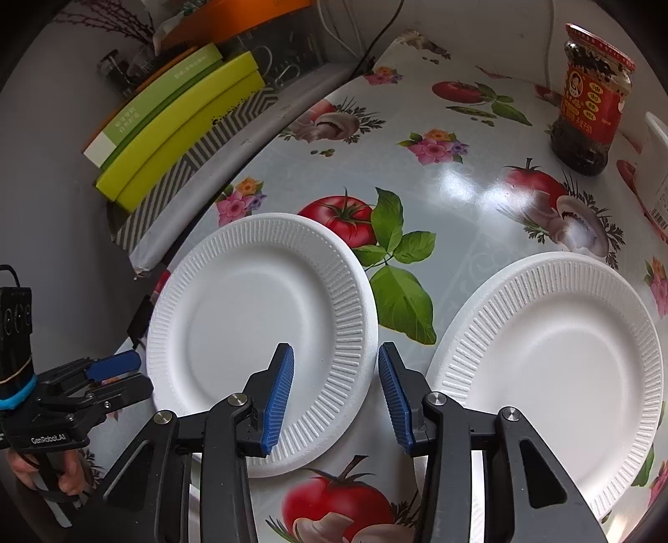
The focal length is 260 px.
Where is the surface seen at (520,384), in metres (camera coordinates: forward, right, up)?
(0.099, 0.096, -0.052)

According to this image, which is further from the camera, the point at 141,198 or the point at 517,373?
the point at 141,198

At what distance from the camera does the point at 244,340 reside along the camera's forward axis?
162 mm

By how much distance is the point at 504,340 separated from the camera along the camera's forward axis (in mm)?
108

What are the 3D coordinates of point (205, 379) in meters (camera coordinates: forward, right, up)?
(0.157, -0.091, -0.068)

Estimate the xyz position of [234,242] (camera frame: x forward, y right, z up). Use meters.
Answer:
(0.185, -0.076, 0.032)

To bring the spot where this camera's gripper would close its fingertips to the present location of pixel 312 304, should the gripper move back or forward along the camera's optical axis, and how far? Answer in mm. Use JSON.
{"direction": "forward", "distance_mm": 28}

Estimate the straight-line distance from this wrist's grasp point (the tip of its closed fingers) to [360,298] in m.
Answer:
0.03

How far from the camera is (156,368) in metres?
0.15

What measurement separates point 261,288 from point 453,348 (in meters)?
0.13

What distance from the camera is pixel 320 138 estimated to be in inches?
9.06

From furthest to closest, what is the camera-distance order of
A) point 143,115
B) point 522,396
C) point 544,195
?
point 143,115 > point 544,195 > point 522,396

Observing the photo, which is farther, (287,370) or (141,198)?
(141,198)

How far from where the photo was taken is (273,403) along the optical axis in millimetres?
79

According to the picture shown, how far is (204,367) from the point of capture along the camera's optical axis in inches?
6.35

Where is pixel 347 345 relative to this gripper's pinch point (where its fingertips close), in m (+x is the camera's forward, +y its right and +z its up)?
(0.006, 0.007, 0.004)

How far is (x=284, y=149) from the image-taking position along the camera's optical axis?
233mm

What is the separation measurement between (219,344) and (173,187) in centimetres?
25.2

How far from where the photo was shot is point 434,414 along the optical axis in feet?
0.23

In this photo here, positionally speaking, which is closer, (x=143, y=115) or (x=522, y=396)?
(x=522, y=396)

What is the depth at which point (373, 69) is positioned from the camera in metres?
0.26

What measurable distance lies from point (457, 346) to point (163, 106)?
0.41 m

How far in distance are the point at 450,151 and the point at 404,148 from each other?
0.131 feet

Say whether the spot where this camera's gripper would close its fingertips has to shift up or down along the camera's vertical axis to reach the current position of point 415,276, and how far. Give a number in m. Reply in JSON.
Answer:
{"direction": "up", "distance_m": 0.041}

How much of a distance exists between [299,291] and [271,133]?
0.858 feet

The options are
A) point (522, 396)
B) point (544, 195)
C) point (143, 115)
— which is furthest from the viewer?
point (143, 115)

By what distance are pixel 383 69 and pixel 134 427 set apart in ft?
1.70
